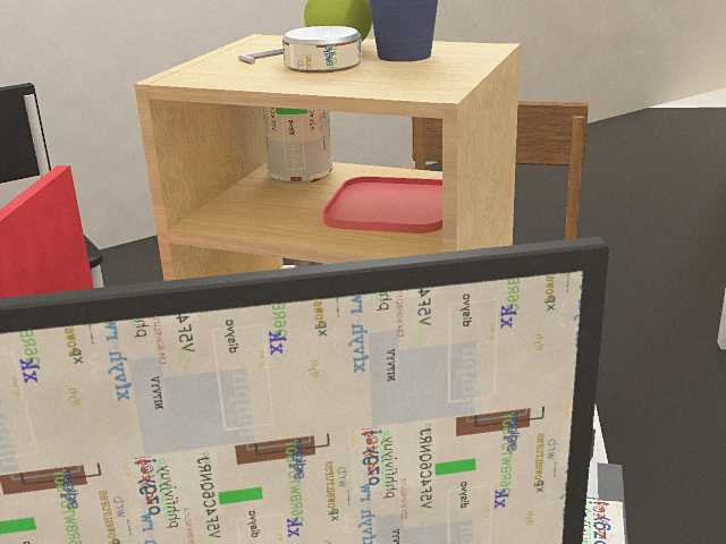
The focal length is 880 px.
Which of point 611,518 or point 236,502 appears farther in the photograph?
point 611,518

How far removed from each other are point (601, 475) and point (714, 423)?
1784 millimetres

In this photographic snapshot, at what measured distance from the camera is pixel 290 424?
306mm

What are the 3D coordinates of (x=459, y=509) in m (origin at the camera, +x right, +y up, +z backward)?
(0.037, -0.090, -0.335)

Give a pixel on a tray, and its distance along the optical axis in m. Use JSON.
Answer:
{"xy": [387, 205], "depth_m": 1.025}

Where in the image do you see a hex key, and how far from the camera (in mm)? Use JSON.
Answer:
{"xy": [254, 56], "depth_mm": 1007}

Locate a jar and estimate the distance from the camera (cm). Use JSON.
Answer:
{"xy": [297, 144], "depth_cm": 108.3}

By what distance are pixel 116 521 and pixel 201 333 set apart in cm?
8.1

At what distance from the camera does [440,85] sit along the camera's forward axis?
86.9 centimetres

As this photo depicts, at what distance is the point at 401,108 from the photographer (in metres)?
0.827

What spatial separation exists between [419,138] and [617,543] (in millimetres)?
1612

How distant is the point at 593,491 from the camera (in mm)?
721

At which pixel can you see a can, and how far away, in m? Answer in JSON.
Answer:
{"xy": [322, 49], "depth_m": 0.921}

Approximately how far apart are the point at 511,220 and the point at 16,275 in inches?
25.29

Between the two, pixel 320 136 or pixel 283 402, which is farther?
pixel 320 136

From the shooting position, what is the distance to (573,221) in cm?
219.8

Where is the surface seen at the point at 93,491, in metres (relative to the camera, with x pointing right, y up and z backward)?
(-0.093, -0.076, -0.305)

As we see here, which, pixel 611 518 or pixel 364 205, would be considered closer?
pixel 611 518

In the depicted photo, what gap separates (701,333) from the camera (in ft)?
9.086

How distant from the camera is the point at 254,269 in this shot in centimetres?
120.1

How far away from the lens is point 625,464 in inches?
87.01
